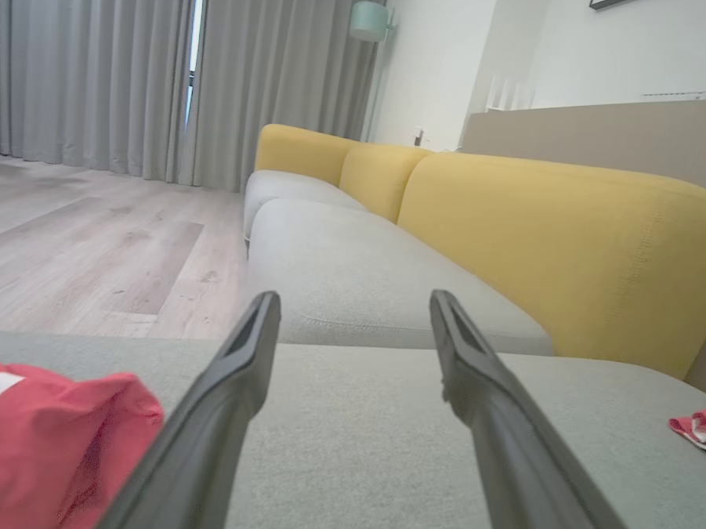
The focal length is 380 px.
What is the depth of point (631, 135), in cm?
104.1
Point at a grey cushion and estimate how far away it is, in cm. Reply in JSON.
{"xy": [353, 272], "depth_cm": 75.7}
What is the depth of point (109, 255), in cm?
148.3
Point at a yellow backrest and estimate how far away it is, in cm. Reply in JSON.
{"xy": [607, 246], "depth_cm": 72.5}
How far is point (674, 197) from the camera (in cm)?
67.6
